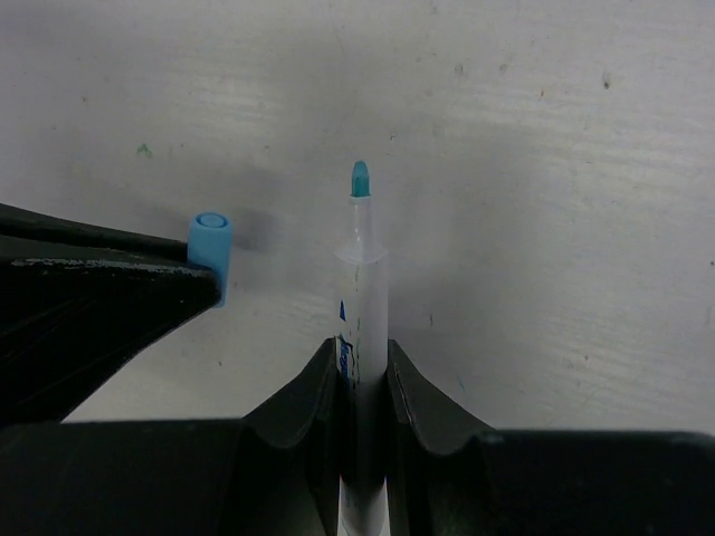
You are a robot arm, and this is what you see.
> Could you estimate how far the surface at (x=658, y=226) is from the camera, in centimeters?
I'd estimate 13 centimeters.
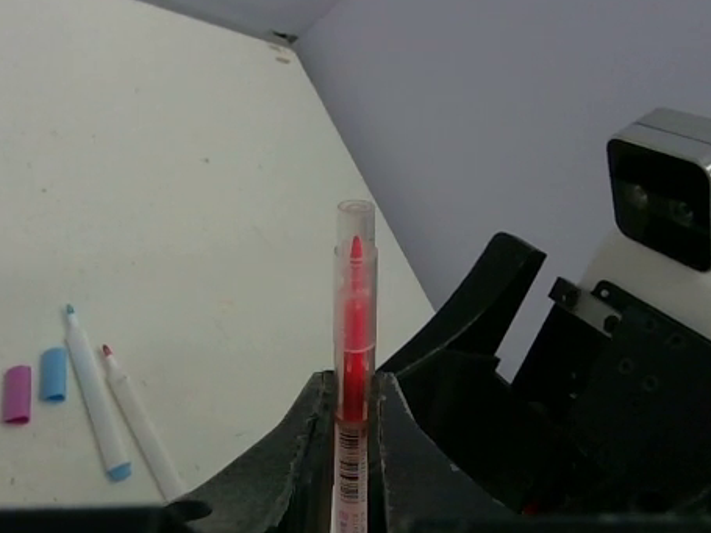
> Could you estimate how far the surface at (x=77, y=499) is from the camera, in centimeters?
I'd estimate 34 centimeters.
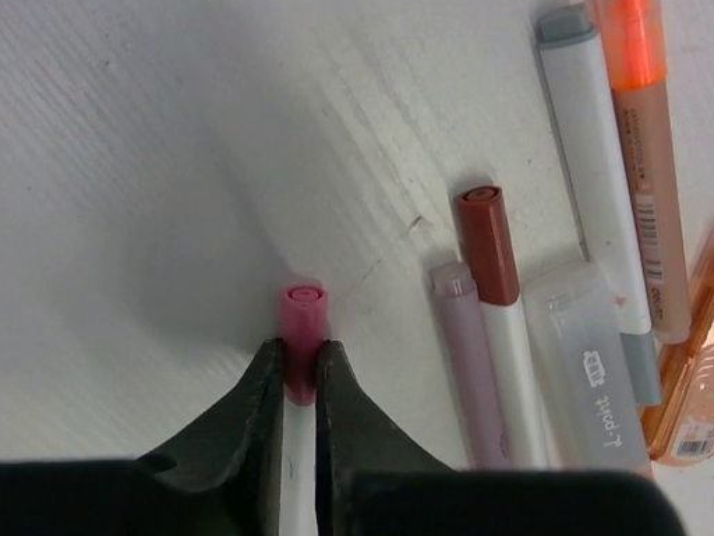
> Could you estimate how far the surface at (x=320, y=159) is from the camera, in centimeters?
I'd estimate 13 centimeters.
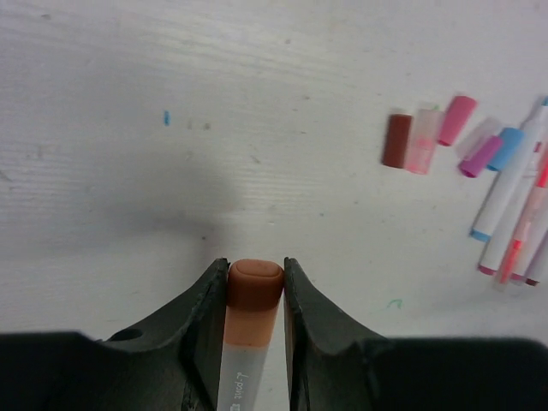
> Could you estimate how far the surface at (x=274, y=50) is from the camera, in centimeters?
I'd estimate 15 centimeters.
